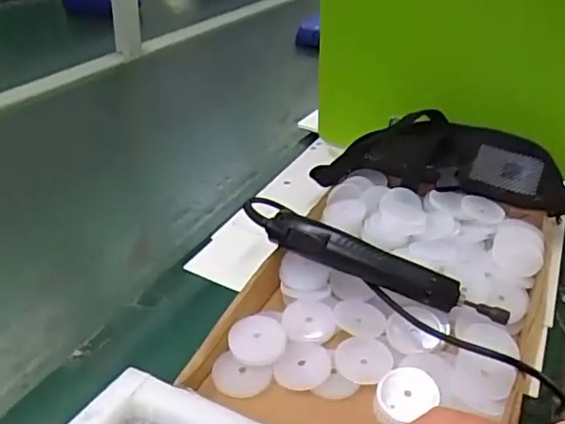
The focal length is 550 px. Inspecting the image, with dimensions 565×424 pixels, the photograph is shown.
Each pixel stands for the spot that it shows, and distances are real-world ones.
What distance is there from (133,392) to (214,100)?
38.59 inches

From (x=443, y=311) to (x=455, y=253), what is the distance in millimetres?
93

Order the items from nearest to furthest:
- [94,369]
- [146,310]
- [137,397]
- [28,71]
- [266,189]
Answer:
[137,397] < [94,369] < [146,310] < [266,189] < [28,71]

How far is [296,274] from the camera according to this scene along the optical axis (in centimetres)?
57.5

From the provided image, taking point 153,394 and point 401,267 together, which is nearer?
point 153,394

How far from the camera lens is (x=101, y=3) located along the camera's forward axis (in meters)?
1.296

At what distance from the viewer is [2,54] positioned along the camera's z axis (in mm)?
1406

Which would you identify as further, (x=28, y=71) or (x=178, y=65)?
(x=28, y=71)

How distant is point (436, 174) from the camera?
657 millimetres

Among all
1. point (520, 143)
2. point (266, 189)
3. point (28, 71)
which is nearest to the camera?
point (520, 143)

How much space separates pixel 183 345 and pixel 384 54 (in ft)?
1.123

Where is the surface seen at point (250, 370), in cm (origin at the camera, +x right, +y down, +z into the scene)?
(-2.7, 13.9, 48.8)

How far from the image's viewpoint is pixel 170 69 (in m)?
1.211

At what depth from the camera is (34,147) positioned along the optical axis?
103.8cm

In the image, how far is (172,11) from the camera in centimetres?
154.8

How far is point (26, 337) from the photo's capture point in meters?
0.542

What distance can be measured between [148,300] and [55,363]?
3.89 inches

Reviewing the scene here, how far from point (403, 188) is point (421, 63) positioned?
0.155 metres

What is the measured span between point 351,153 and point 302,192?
0.099 metres

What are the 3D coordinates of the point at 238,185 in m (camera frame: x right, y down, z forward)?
(-0.059, -0.036, 0.758)

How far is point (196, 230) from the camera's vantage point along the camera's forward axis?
68.5 cm

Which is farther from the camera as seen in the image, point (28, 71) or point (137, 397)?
point (28, 71)

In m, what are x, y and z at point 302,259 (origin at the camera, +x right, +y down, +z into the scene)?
(0.021, 0.050, 0.584)
